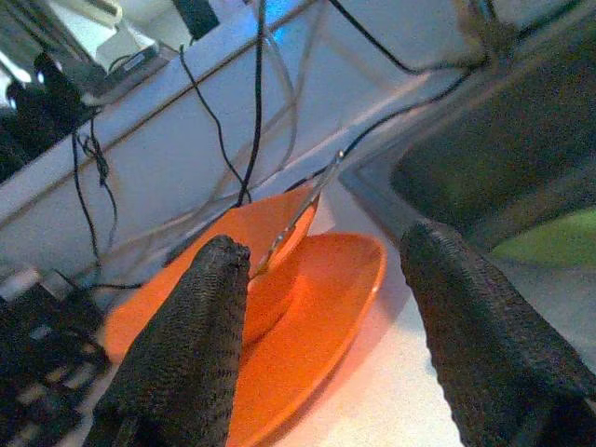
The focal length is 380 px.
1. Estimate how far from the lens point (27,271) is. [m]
0.516
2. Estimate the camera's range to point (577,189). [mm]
467
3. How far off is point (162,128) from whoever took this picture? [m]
0.503
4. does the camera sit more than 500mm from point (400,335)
nope
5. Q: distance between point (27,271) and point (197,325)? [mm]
575
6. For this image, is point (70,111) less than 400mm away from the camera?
nope
